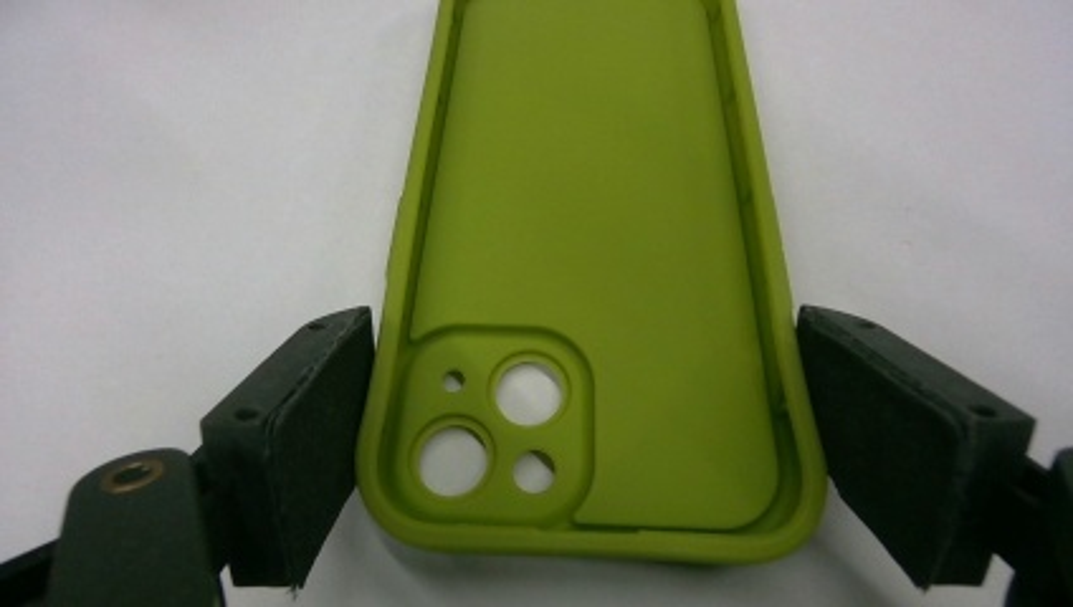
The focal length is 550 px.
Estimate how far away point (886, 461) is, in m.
0.072
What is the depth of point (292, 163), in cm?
13.6
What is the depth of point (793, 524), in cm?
8.0
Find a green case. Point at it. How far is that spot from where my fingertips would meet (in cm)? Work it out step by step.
Where the fingertips would meet: at (577, 344), depth ≈ 11.2 cm
Green case: at (585, 269), depth ≈ 10.4 cm
Forward = object depth - fingertip depth = 10.4 - 11.2 = -0.8 cm
Right of the fingertips ≈ 0.1 cm
Down from the fingertips ≈ -1.5 cm
Straight-line distance = √(forward² + right² + down²) = √((-0.8)² + 0.1² + (-1.5)²) = 1.7 cm
